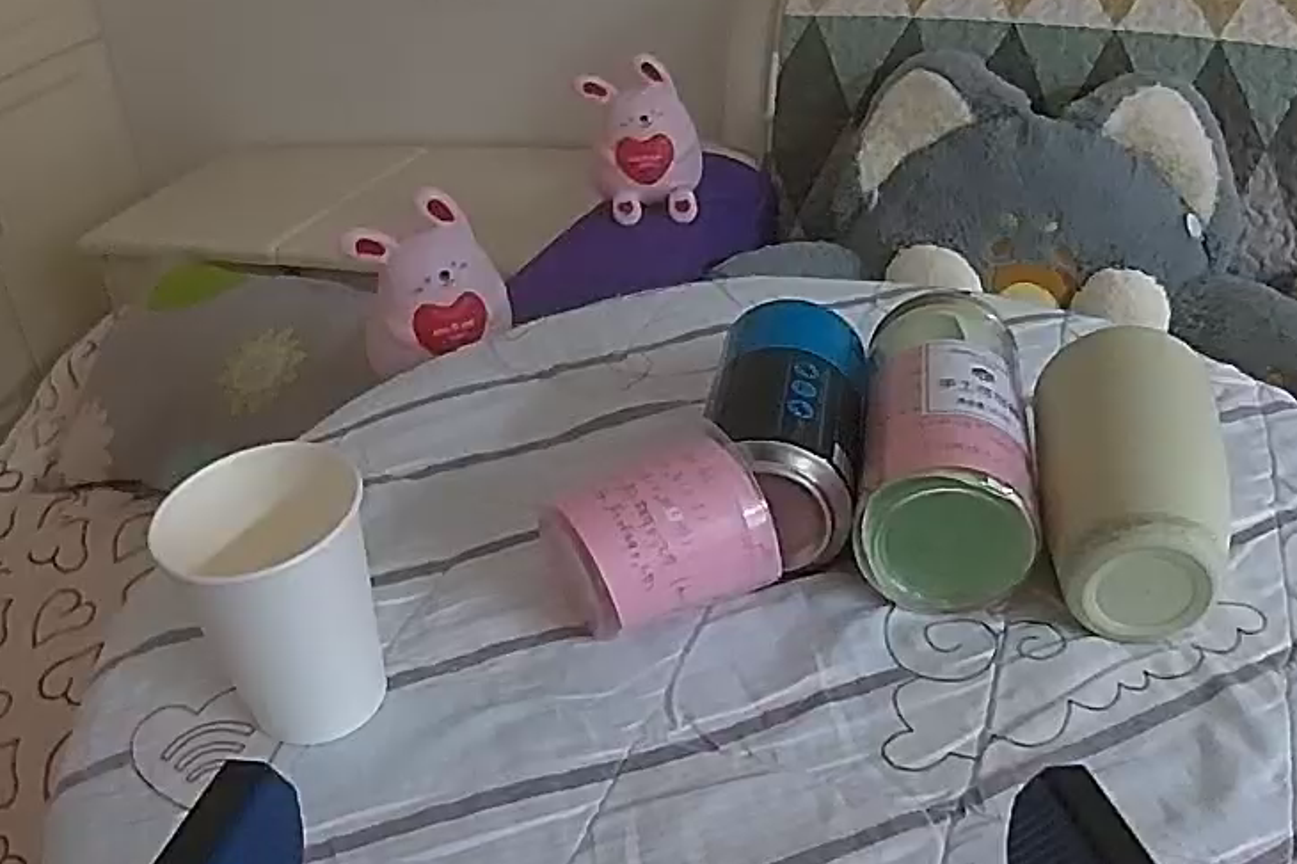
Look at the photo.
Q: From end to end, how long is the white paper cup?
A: That's around 10.2 cm.
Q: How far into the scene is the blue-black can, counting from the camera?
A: I'd say 42.8 cm.
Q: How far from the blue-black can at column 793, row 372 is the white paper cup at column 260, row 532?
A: Around 21.1 cm, point to point.
